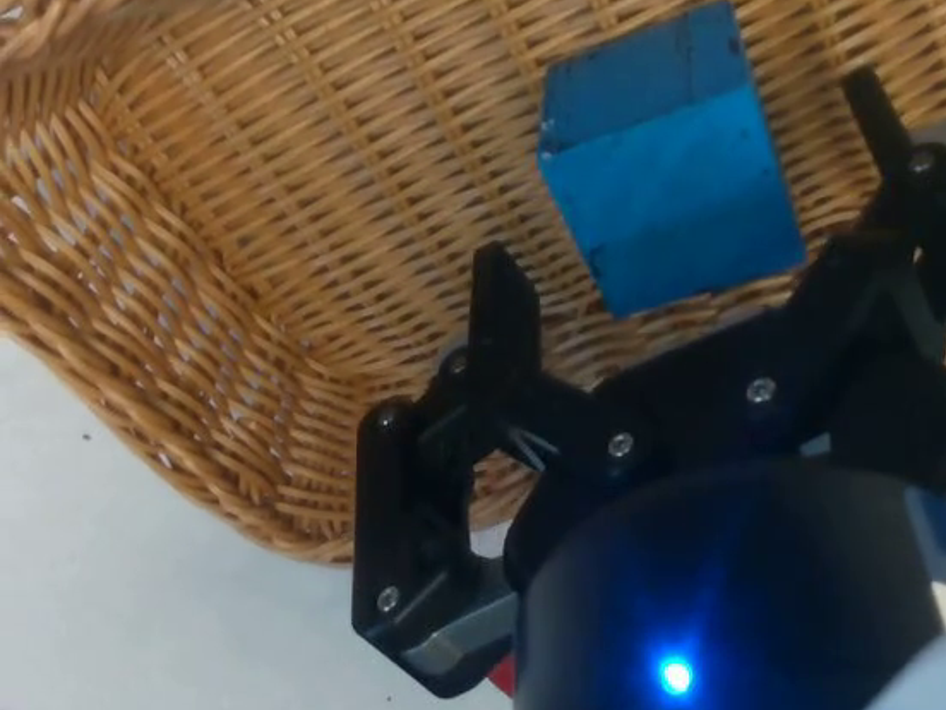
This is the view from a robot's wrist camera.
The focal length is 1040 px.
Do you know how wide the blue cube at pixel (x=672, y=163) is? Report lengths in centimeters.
about 4.9 cm
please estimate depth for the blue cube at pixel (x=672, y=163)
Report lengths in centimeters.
about 23.0 cm
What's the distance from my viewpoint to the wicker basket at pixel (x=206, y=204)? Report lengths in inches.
about 11.9 in
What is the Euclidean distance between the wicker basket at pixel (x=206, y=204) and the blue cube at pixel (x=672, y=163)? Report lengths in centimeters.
about 14.5 cm
